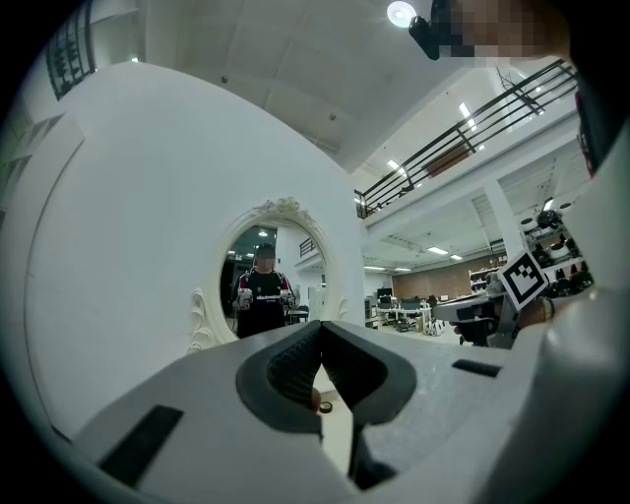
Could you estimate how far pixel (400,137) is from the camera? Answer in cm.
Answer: 338.5 centimetres
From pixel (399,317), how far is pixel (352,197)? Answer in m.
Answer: 5.832 metres
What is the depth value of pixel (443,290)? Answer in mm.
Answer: 4918 millimetres
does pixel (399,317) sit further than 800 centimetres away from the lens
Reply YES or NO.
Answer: NO
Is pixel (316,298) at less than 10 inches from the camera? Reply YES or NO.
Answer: NO
